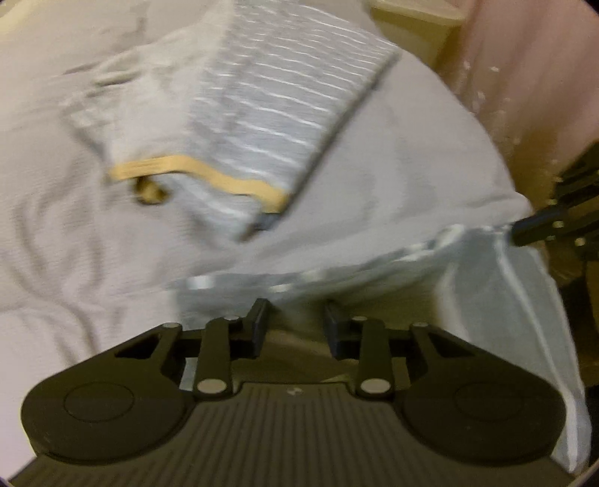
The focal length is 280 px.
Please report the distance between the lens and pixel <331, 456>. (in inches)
Its depth is about 1.6 inches.
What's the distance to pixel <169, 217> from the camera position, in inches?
It's about 6.8 inches away.
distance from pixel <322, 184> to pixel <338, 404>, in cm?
approx 15.2 centimeters
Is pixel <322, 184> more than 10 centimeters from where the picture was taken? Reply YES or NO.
YES
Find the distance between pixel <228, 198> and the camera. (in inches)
Looks like 6.5 inches.
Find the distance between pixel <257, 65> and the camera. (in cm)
The camera is 20.0 centimeters from pixel <257, 65>.
